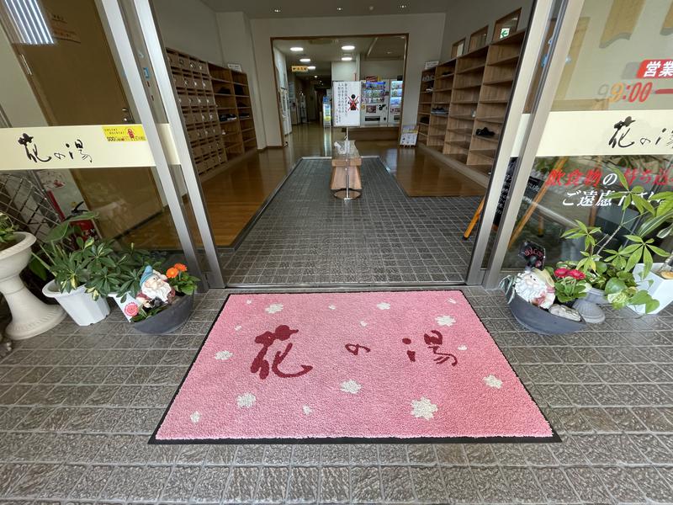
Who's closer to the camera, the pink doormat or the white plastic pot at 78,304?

pink doormat

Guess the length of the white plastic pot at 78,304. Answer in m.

0.38

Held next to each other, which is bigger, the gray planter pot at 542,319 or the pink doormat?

pink doormat

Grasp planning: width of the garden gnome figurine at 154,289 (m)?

0.17

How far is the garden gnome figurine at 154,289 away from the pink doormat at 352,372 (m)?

1.09

